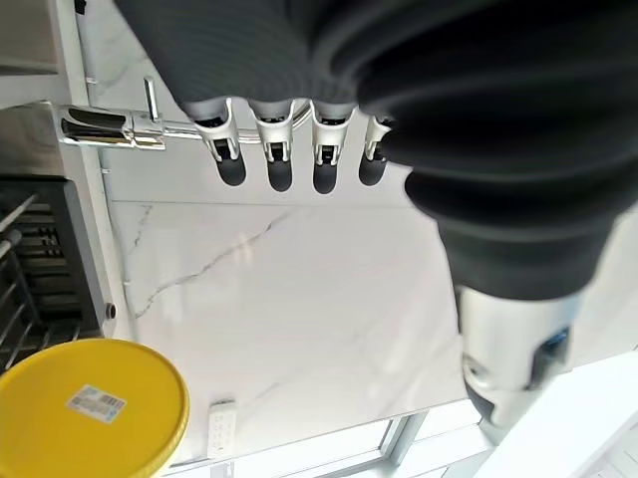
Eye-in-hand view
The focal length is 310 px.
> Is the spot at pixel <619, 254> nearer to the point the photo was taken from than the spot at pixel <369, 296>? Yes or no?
No.
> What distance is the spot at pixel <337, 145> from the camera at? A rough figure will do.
14cm, roughly.
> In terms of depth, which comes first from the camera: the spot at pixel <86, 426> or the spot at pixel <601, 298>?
It looks like the spot at pixel <86, 426> is nearer.
